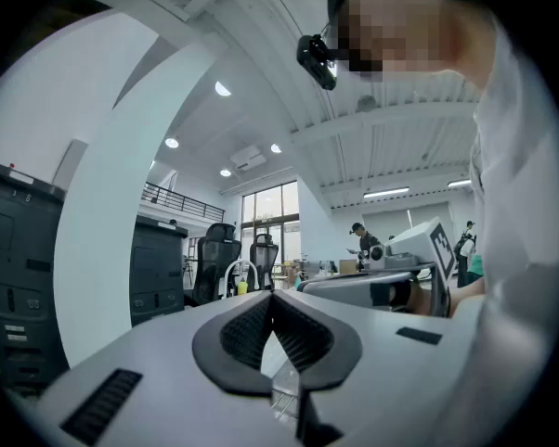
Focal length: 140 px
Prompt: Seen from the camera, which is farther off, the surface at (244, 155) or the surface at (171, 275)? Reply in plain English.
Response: The surface at (244, 155) is farther.

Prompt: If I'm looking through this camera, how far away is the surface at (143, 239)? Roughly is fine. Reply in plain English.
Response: The depth is 0.6 m.

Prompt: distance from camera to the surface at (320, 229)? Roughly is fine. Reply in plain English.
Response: It's 5.0 m away.

